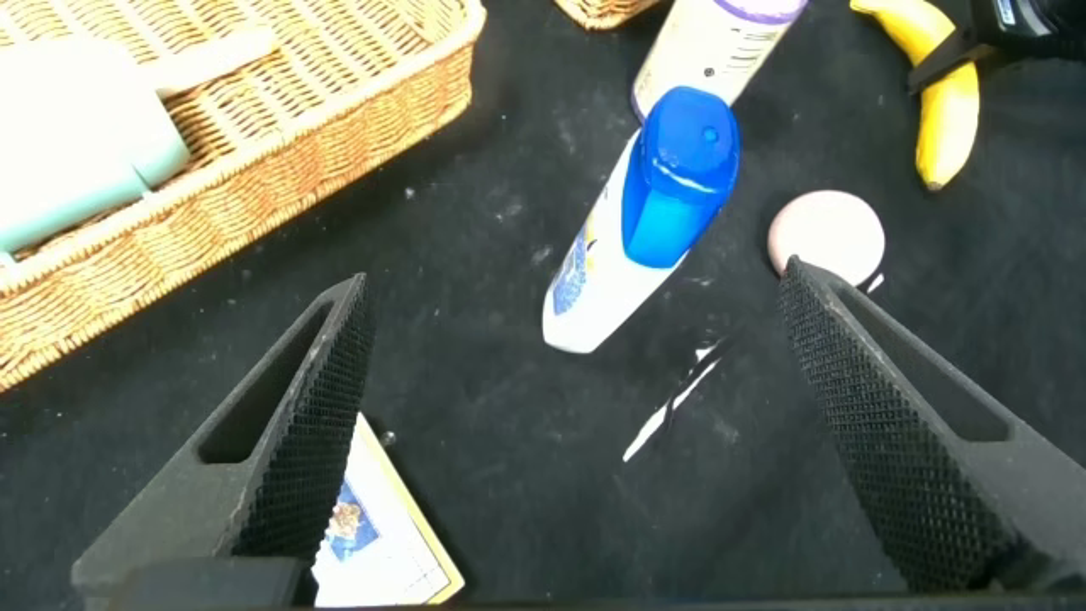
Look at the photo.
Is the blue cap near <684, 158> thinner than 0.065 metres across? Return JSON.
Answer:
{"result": true}
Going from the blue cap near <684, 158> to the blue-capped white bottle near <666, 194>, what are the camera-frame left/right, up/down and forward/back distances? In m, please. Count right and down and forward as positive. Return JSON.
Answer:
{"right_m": -0.006, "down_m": 0.011, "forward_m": 0.001}
